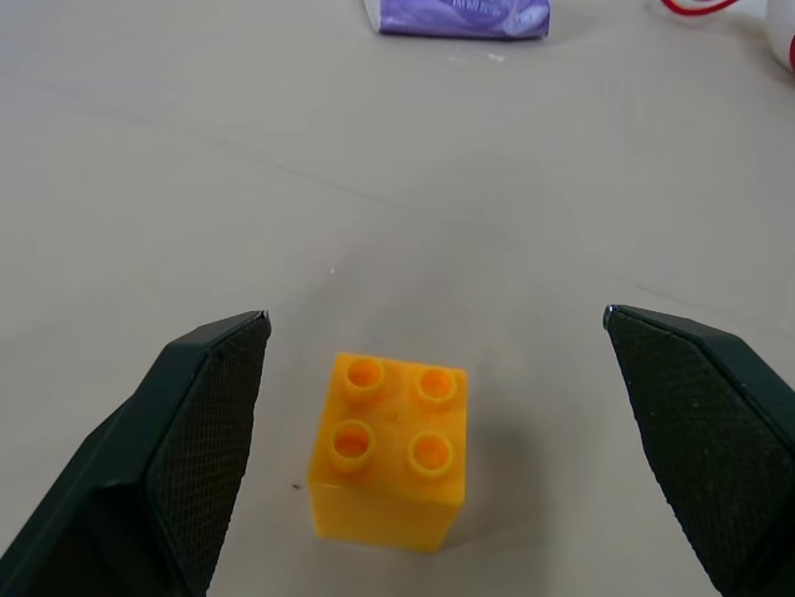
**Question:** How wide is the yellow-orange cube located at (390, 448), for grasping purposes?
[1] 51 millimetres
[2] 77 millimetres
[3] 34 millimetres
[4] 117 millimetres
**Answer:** 3

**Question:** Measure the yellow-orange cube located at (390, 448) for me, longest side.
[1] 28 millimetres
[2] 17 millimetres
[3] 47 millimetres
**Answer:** 3

